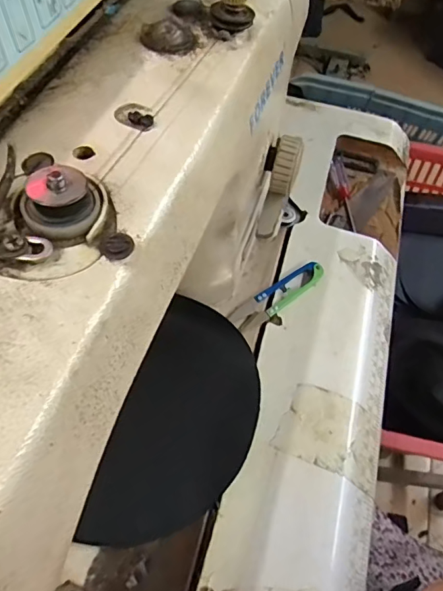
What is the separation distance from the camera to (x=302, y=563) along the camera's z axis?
0.318m

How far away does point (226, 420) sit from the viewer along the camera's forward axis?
1.194 feet

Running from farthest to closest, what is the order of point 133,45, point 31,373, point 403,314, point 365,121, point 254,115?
point 403,314, point 365,121, point 254,115, point 133,45, point 31,373

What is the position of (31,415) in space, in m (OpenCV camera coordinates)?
(-0.054, 0.034, 0.142)

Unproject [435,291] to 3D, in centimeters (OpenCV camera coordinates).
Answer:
(32.0, -0.6, 68.2)

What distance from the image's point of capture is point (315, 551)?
1.062ft

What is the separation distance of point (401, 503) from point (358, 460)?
30.77 inches

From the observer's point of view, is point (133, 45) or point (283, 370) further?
point (283, 370)

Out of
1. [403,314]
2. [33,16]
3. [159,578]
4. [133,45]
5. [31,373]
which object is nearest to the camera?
[31,373]

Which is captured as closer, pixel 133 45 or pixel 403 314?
pixel 133 45

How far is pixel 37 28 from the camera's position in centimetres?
20.1

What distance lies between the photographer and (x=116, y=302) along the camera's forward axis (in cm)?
16.8

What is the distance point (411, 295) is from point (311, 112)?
1.040 feet

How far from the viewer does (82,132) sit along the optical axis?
0.645 ft

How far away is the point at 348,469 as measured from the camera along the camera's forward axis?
352 millimetres

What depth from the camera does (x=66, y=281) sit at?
0.162 meters

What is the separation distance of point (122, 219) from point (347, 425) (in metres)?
0.266

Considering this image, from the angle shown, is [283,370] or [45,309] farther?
[283,370]

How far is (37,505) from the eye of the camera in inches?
5.69

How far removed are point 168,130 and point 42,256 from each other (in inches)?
3.25

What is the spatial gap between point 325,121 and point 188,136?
15.56 inches

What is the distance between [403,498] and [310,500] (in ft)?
2.652

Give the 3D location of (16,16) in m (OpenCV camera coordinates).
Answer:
(-0.082, -0.112, 0.187)
